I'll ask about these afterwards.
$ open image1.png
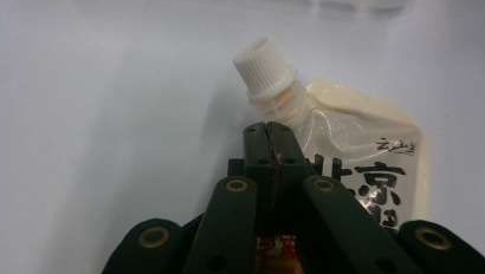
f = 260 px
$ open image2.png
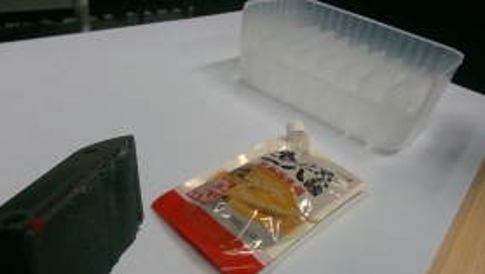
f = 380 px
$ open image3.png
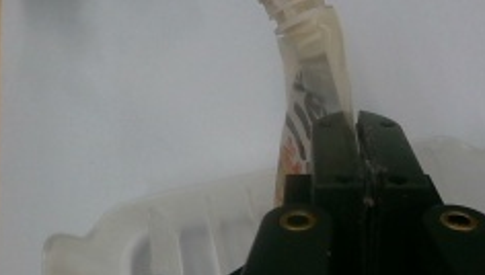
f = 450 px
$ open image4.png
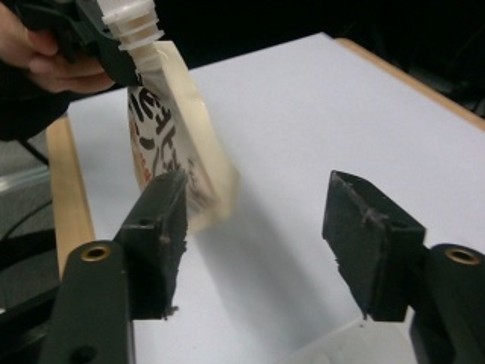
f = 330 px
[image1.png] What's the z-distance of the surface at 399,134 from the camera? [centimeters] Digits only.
11.1
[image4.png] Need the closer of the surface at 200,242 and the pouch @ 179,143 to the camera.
pouch @ 179,143
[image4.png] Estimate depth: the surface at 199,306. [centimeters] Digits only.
29.9
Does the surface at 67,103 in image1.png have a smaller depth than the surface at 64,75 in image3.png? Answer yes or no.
Yes
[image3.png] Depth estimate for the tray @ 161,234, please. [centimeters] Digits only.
29.4
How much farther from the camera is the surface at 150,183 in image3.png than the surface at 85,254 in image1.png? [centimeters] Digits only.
20.1
